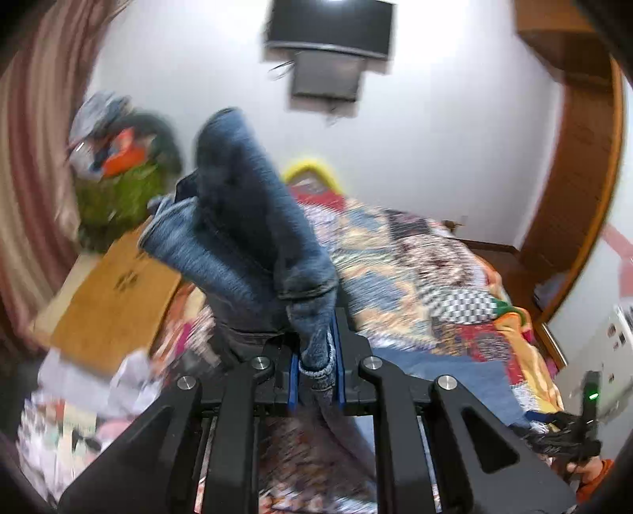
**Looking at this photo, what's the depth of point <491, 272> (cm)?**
56.4 cm

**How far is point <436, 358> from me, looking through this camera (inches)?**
13.0 in

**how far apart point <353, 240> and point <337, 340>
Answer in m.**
0.611 m

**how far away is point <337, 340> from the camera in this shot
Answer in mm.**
88 mm

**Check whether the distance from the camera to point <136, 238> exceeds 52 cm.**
yes

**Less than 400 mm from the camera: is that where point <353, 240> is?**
no

